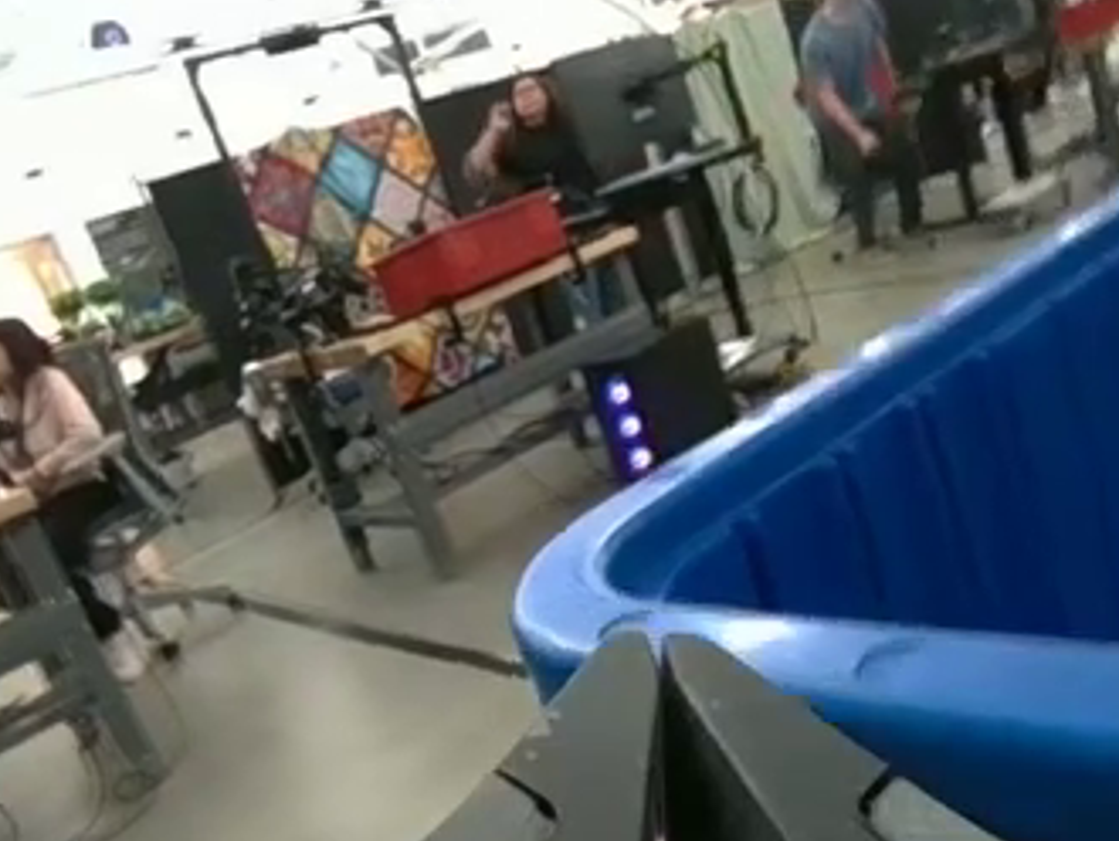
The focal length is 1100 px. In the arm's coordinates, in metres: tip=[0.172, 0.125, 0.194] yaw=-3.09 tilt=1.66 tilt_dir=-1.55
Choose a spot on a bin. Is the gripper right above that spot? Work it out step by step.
Bin: at (1110, 561)
Where the gripper would land: (706, 787)
Gap right in the image ~ 0.118 m
Gap up in the image ~ 0.195 m
Image right, in the arm's axes = (cos(yaw), sin(yaw)) = (cos(-3.09), sin(-3.09)) = (-0.999, -0.052)
Image up, in the arm's axes = (-sin(yaw), cos(yaw)) = (0.052, -0.999)
Move = gap right * image right + gap up * image up = 0.118 * (-0.999, -0.052) + 0.195 * (0.052, -0.999) = (-0.108, -0.201) m
New position = tip + move = (0.172, 0.125) + (-0.108, -0.201) = (0.064, -0.076) m
Distance to move = sqrt((-0.108)**2 + (-0.201)**2) = 0.228 m
Lined up (within 0.02 m)? 0.228 >= 0.02, so no
